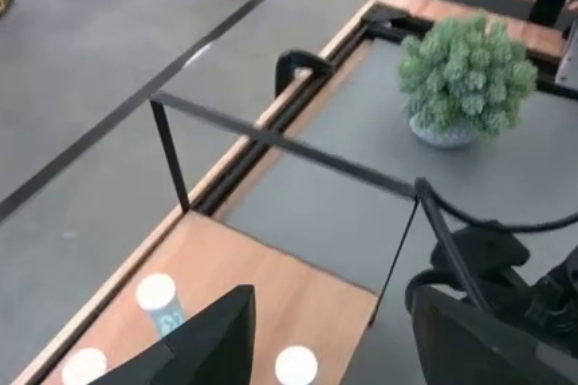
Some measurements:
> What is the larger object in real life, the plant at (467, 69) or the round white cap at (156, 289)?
The plant.
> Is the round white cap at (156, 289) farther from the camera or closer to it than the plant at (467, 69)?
Closer.
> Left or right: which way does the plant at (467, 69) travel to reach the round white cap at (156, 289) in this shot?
Left.
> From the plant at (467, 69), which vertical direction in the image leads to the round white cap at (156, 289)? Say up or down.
Down.
